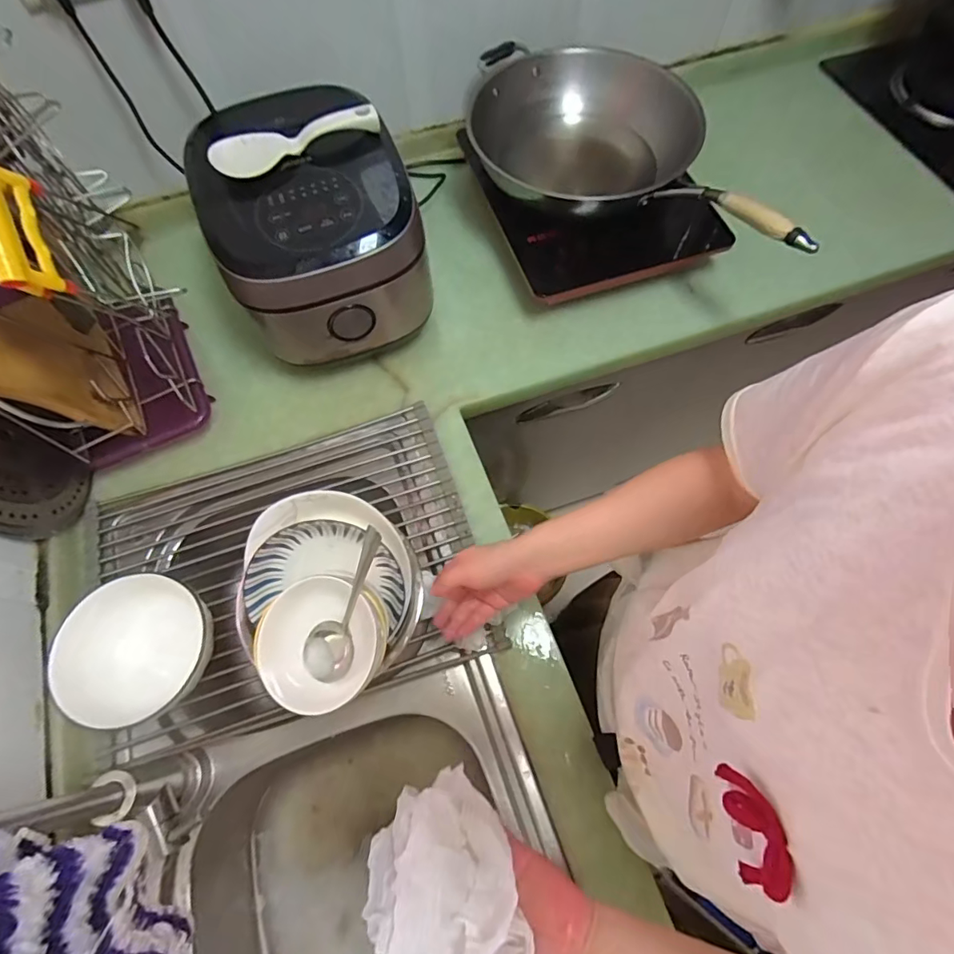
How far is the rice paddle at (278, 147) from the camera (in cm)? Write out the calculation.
Endpoints: (210, 164), (380, 124)
True size ≈ 21.0 cm
Size in pixels = √((380 - 210)² + (164 - 124)²) = 175 px
Focal length ≈ 500 px
Distance from the camera = focal length × true size / size in pixels = 500 × 21.0 / 175 = 60.0 cm
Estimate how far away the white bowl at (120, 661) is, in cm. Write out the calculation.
Endpoints: (48, 652), (211, 652)
True size ≈ 17.9 cm
Size in pixels = 211 - 48 = 163 px
Distance from the camera = focal length × true size / size in pixels = 500 × 17.9 / 163 = 54.9 cm
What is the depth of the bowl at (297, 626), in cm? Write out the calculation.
Endpoints: (320, 575), (320, 715)
True size ≈ 13.1 cm
Size in pixels = 715 - 575 = 140 px
Distance from the camera = focal length × true size / size in pixels = 500 × 13.1 / 140 = 46.8 cm
